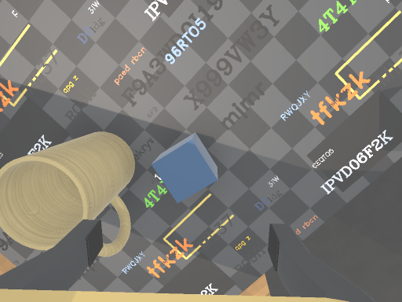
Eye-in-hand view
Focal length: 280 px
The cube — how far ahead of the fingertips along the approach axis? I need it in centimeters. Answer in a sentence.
Moving straight along its axis, the tool tip reaches the level of the cube after 11.6 centimetres.

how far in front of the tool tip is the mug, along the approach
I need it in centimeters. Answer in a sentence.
In the pointing direction, the distance still to close between the jaws and the mug is 10.7 centimetres.

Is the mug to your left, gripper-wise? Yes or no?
yes

